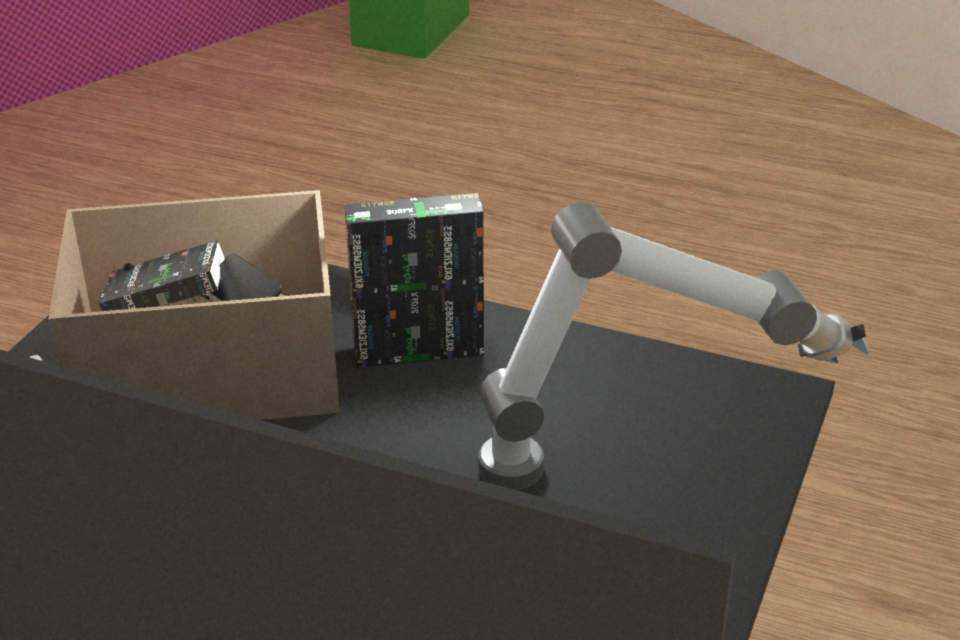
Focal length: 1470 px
1. how far is the phone at (x=244, y=281) from the point at (x=300, y=205) in real life
Use m. Reply in plain English.
I get 0.21 m.
2. What is the depth value of the box at (x=416, y=279) in m? Reply in plain English.
Roughly 2.27 m.
3. Does the gap between the lens and the phone at (x=244, y=281) exceed 1.6 m? Return a boolean.
True
4. How far is the book at (x=164, y=279) from me, looking through this camera in m? Reply in plain English.
Looks like 2.22 m.
5. So which is further, the point at (x=524, y=423) or the point at (x=247, y=171)? Reply in plain English.
It's the point at (x=247, y=171).
6. Camera distance of the point at (x=326, y=222) in m? Reply in plain English.
It's roughly 4.41 m from the lens.
7. At what distance from the camera does the point at (x=421, y=340) appear in m? Reply in plain English.
Roughly 2.34 m.
8. Looking at this photo, would you say the point at (x=191, y=563) is nearer to the camera than the point at (x=300, y=205)? Return a boolean.
True
